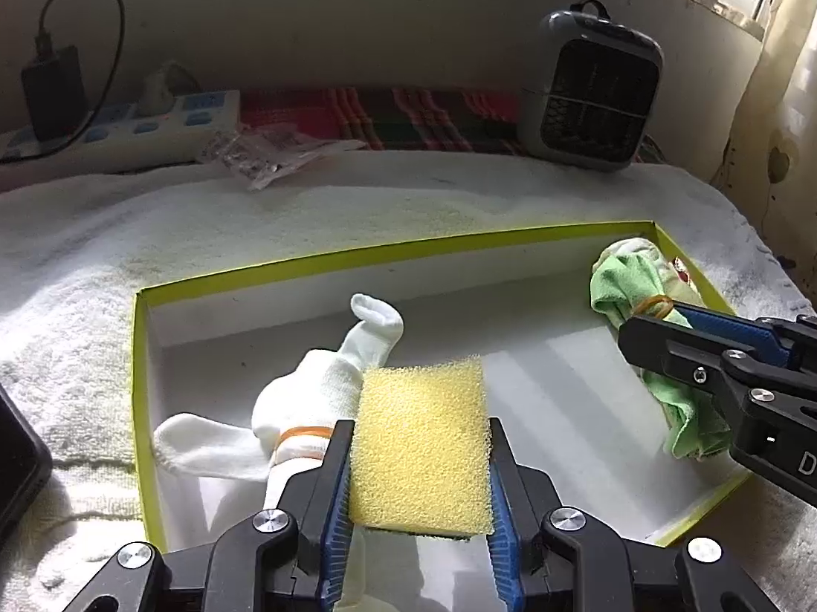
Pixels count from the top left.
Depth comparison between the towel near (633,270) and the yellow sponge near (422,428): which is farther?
The towel
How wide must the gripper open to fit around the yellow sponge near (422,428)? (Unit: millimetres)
About 32 millimetres
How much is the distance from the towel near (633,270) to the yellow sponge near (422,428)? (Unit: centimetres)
About 11.1 centimetres
